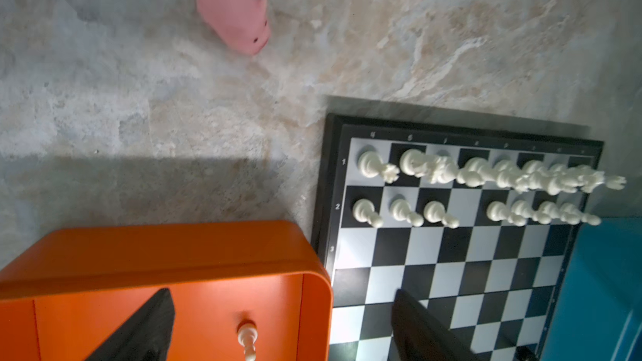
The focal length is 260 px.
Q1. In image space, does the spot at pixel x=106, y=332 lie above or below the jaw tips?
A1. The spot at pixel x=106, y=332 appears below the jaw tips in the 2D image.

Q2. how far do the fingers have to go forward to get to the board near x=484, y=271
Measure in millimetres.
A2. 106 millimetres.

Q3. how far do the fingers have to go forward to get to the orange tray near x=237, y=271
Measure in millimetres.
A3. 37 millimetres.

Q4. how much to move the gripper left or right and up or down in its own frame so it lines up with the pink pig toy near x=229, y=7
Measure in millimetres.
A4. Shift 27 millimetres left and 90 millimetres up.

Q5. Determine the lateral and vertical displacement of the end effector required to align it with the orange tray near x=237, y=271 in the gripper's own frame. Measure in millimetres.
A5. You'd move 23 millimetres left and 28 millimetres down.

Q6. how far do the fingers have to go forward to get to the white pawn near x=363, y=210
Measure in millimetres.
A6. 90 millimetres.

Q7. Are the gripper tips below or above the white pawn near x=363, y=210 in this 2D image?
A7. The gripper tips appear below the white pawn near x=363, y=210 in the 2D image.

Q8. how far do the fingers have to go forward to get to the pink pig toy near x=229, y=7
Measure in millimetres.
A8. 102 millimetres.

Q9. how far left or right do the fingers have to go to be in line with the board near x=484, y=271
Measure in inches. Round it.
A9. 7 inches right or so.

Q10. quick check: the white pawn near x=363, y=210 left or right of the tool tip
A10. Should be right.

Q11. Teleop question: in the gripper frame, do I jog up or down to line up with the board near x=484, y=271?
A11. Shift down.

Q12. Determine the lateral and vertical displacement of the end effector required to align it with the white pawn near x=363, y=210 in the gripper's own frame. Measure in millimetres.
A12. Go 60 millimetres right and 33 millimetres down.

